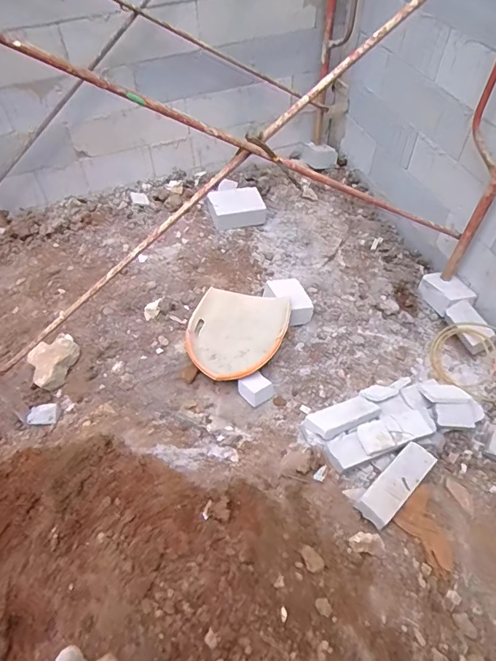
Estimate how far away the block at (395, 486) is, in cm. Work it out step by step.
Edges: (425, 448), (366, 519)
True size ~ 30.1 cm
Apparent size = sqrt((425 - 366)**2 + (519 - 448)**2) = 92 px
Focal length ~ 430 px
Distance from the camera = focal length * true size / apparent size = 430 * 30.1 / 92 = 140.7 cm
